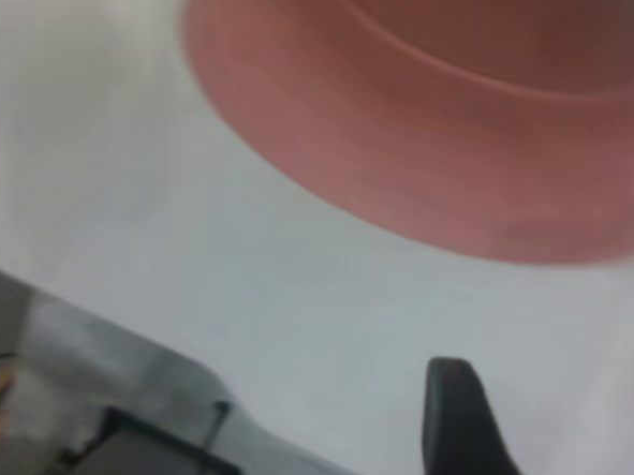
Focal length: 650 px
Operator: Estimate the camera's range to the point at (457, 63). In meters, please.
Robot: 0.339
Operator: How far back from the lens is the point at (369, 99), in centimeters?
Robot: 35.2
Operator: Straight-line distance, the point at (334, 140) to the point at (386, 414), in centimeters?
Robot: 16.9
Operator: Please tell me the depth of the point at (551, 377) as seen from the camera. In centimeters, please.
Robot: 36.8
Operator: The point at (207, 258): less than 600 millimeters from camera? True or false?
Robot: true
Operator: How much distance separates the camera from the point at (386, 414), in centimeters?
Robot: 39.9
